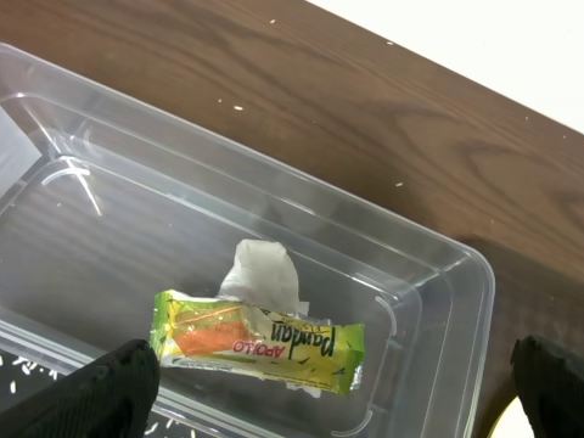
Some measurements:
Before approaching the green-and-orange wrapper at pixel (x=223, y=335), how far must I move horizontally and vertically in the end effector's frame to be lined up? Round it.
7 centimetres to the left, then 10 centimetres down.
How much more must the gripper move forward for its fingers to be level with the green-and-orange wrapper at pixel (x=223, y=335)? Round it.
12 centimetres.
